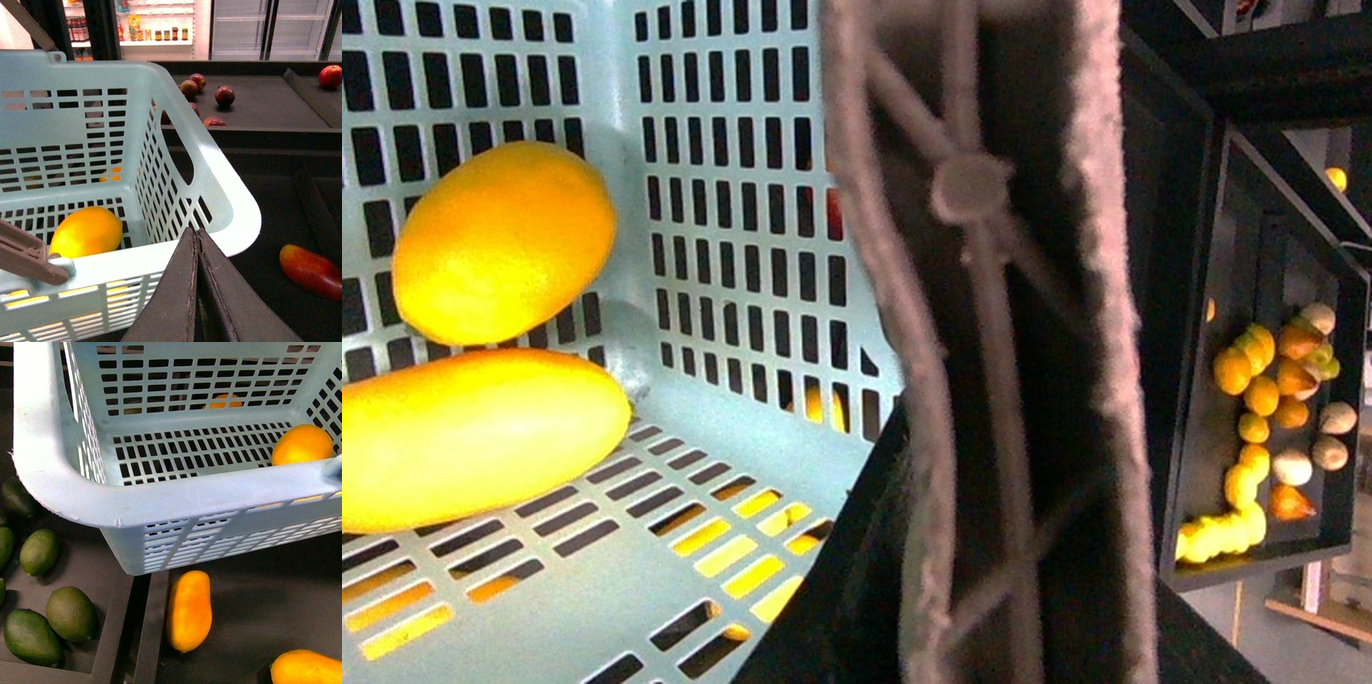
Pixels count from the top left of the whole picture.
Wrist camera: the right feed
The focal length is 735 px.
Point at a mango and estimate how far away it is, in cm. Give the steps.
Position in the image: (455, 438)
Opposite edges: (438, 358), (478, 515)
Apparent size = √((478 - 438)² + (515 - 358)²) = 162 px
Physical size ≈ 5.8 cm
Depth = focal length × physical size / apparent size = 735 × 5.8 / 162 = 26.3 cm
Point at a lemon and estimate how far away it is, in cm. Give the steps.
Position in the image: (500, 240)
Opposite edges: (455, 170), (546, 319)
Apparent size = √((546 - 455)² + (319 - 170)²) = 175 px
Physical size ≈ 6.3 cm
Depth = focal length × physical size / apparent size = 735 × 6.3 / 175 = 26.5 cm
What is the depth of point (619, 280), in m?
0.346
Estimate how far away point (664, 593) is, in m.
0.245
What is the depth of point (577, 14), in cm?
31.2
